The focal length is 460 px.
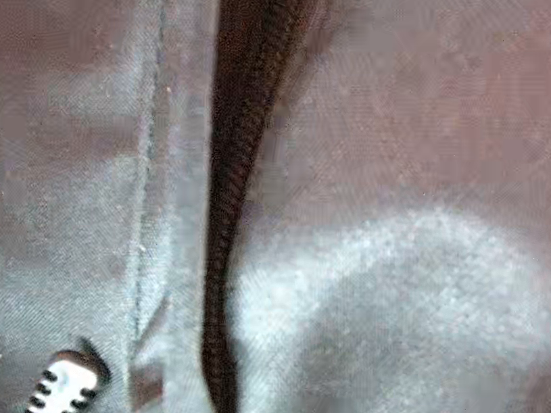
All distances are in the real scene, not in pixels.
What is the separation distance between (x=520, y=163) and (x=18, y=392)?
0.130m

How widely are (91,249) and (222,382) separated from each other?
1.70 inches

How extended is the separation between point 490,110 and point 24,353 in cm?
12.2

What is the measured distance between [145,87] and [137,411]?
0.068m

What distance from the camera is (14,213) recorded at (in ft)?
0.414

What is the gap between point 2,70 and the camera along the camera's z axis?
132 millimetres

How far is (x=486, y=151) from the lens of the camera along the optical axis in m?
0.070

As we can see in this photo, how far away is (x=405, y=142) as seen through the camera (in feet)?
0.245

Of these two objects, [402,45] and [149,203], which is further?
[149,203]

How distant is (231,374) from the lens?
9.5cm

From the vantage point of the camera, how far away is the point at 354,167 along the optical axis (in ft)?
0.258

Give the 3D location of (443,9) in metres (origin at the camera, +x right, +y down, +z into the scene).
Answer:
(0.028, -0.030, 0.075)

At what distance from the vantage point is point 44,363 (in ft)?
0.409

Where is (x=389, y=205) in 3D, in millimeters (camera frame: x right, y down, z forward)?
(19, 0, 75)

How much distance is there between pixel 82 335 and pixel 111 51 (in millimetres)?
61

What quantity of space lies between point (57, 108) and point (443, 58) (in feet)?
0.291

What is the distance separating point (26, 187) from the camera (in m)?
0.124

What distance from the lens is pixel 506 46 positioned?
0.070 meters

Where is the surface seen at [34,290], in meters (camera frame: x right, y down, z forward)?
(-0.056, 0.020, 0.124)
